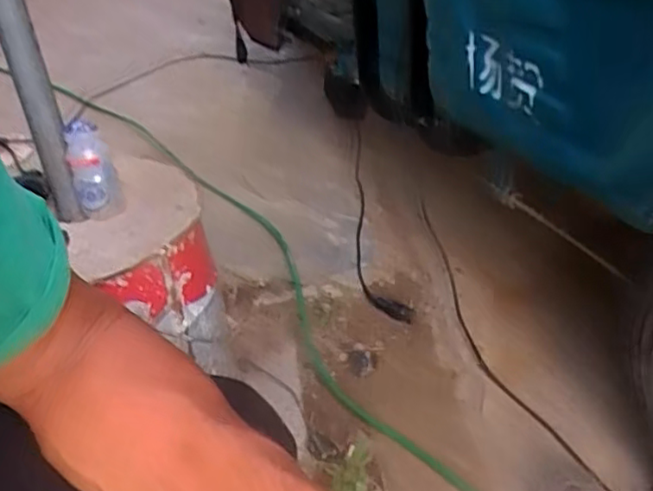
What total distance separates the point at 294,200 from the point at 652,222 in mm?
787

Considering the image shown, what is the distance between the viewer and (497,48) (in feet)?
2.167

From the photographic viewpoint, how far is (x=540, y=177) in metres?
0.812

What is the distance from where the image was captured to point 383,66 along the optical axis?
3.610 feet

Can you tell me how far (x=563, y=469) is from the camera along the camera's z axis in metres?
0.757

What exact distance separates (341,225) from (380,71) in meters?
0.282

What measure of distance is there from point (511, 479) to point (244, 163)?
807mm

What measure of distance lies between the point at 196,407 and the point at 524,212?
64.7cm

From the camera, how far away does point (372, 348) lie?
3.313ft

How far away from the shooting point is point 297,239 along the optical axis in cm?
113.4

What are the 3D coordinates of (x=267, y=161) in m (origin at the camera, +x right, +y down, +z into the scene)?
(-0.125, -0.178, 1.397)

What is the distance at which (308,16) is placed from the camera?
1.401m

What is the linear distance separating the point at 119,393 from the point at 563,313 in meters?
0.721

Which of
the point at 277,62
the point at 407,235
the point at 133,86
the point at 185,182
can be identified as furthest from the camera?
the point at 277,62

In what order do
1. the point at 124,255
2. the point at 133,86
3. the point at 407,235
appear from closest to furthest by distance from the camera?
the point at 124,255 → the point at 407,235 → the point at 133,86

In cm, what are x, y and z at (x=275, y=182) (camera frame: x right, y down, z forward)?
(-10.5, -12.8, 135.0)

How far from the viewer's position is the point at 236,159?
1328 mm

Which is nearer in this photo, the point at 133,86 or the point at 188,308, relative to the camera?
the point at 188,308

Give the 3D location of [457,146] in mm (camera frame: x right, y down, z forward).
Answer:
(189, -143, 951)

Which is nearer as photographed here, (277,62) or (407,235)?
(407,235)

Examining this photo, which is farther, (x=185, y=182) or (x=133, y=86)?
(x=133, y=86)

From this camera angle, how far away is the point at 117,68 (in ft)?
5.160

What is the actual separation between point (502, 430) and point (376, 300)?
0.308 metres
